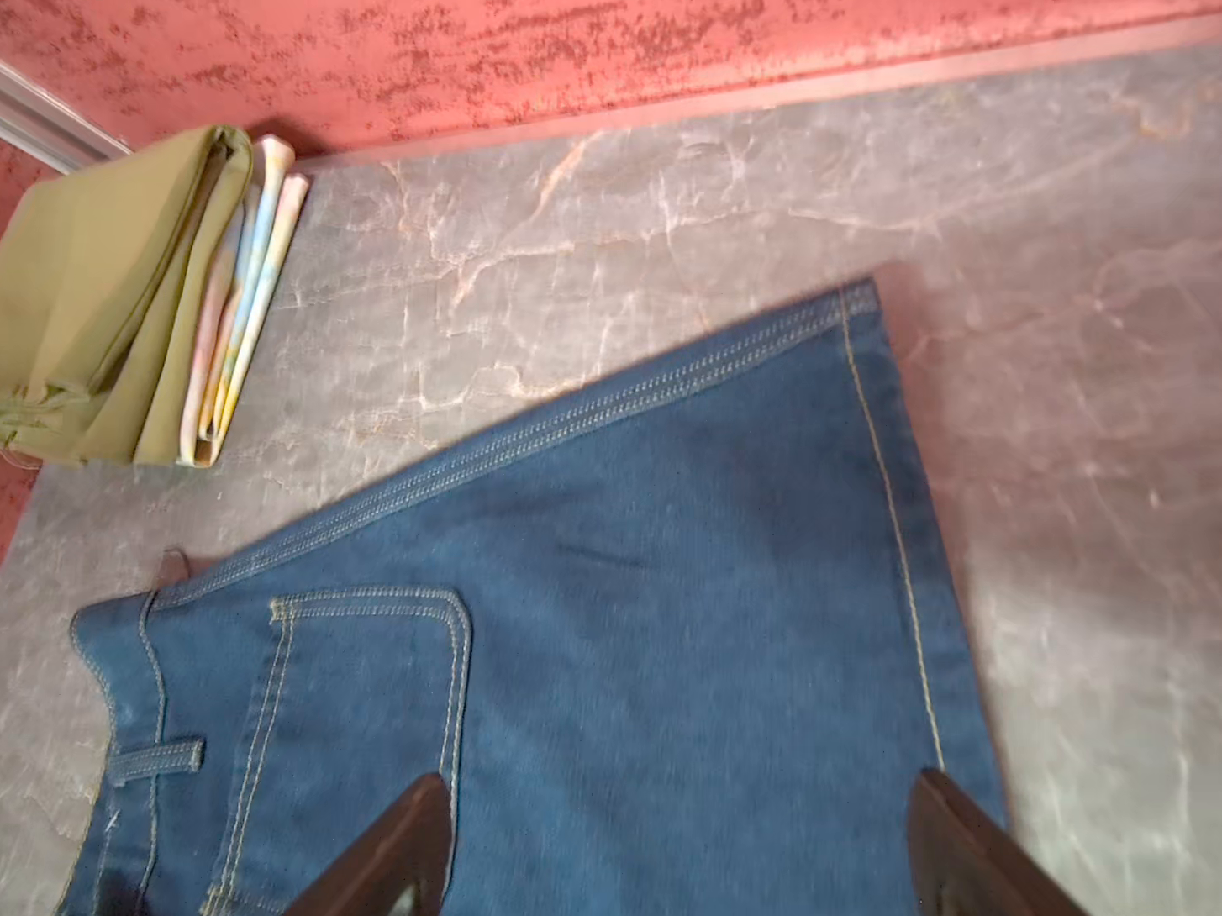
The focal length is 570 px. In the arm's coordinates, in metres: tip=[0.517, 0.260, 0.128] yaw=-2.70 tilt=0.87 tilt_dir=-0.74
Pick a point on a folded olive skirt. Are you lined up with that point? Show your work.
Folded olive skirt: pixel (93, 292)
Going straight down, the gripper lands at: (797, 743)
Error right in the image ≈ -0.384 m
Error up in the image ≈ 0.226 m
Image right, in the arm's axes = (cos(yaw), sin(yaw)) = (cos(-2.70), sin(-2.70)) = (-0.904, -0.427)
Image up, in the arm's axes = (-sin(yaw), cos(yaw)) = (0.427, -0.904)
Move = error right · image right + error up · image up = -0.384 · (-0.904, -0.427) + 0.226 · (0.427, -0.904) = (0.444, -0.040) m
Target = tip + move = (0.517, 0.260) + (0.444, -0.040) = (0.961, 0.220) m
Distance to move = √(0.444² + (-0.040)²) = 0.446 m
Lined up (within 0.02 m)? 0.446 ≥ 0.02, so no
